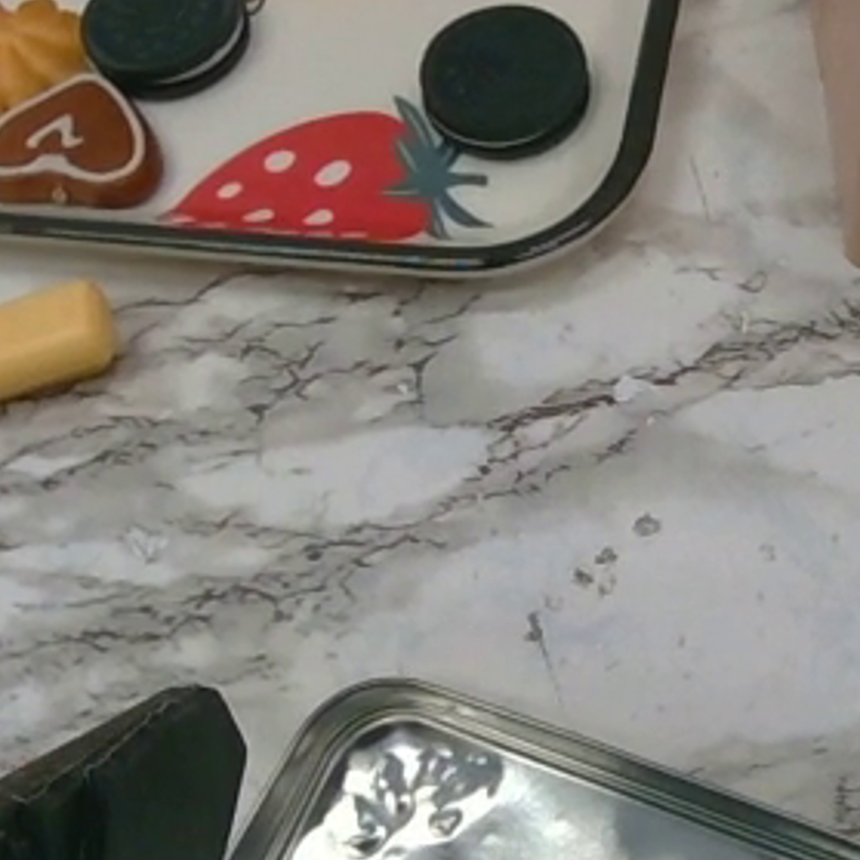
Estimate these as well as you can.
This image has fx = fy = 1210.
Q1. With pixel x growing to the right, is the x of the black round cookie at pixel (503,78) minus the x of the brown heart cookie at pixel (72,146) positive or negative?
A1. positive

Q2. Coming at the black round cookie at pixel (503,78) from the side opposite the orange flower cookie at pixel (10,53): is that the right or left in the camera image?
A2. right

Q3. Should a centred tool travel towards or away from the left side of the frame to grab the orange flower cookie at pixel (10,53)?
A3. towards

